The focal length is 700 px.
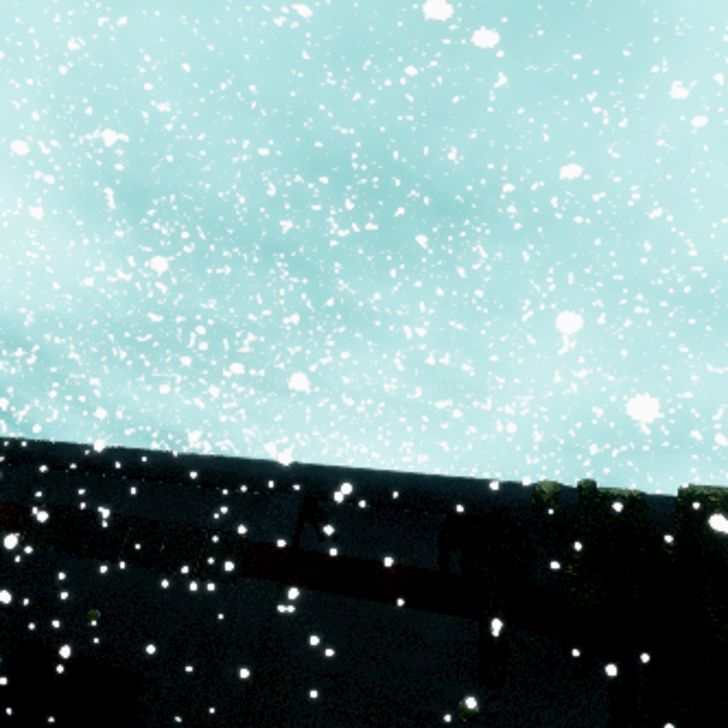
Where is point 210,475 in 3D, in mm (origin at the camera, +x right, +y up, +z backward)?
(-4930, -3524, -22025)

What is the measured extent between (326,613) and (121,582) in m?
6.97

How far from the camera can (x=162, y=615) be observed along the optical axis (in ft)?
66.7

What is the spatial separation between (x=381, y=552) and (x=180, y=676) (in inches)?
253

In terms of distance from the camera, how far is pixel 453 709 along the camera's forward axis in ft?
54.5

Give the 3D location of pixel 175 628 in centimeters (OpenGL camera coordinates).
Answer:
(-542, -747, -1998)

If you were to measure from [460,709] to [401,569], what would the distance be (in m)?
3.47

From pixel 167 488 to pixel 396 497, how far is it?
26.0 ft

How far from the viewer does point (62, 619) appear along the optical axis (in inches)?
843

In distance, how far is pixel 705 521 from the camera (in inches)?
655

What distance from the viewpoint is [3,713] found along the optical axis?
20.8m

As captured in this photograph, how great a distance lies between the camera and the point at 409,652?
17541 millimetres

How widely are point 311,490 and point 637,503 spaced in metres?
8.56

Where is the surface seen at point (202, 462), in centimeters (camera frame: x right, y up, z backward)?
(-531, -317, -2241)

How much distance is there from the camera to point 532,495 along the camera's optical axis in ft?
59.9

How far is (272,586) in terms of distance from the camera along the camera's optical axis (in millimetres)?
19389

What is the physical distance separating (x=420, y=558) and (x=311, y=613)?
3.25m

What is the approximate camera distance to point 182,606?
66.4ft
